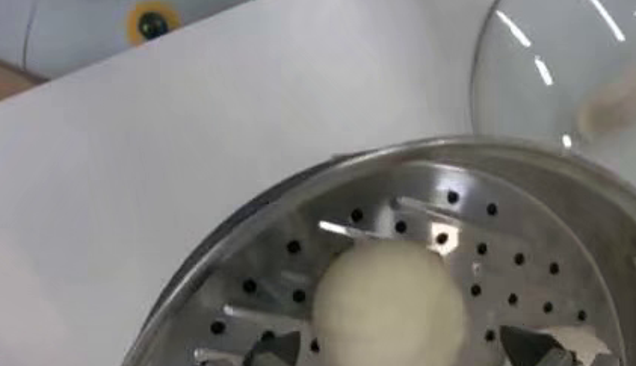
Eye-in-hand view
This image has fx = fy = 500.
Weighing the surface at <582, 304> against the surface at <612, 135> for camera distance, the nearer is the surface at <582, 304>.
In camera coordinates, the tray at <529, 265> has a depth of 27 centimeters.
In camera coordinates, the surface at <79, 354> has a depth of 37 centimeters.
